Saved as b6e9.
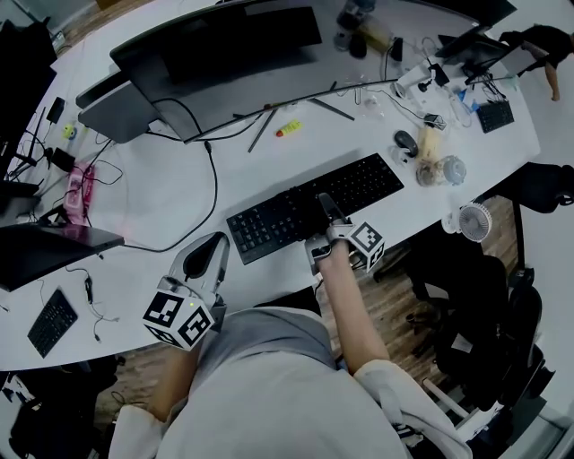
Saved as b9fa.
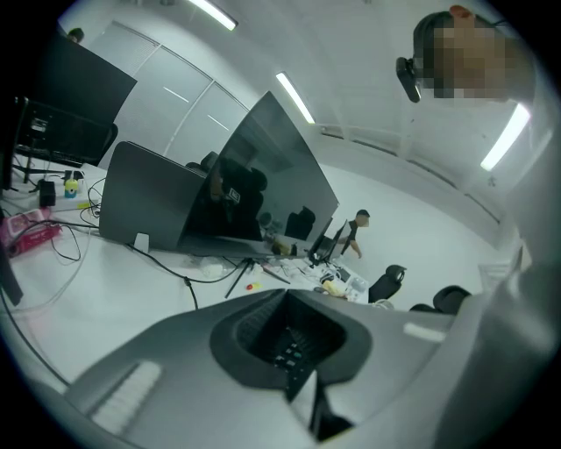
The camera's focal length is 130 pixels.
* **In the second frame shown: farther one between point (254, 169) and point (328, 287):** point (328, 287)
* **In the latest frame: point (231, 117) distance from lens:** 204.8 cm
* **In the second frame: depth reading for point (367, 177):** 268.0 cm
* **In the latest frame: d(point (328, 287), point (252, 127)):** 78.8 cm
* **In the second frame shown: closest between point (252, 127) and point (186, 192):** point (252, 127)
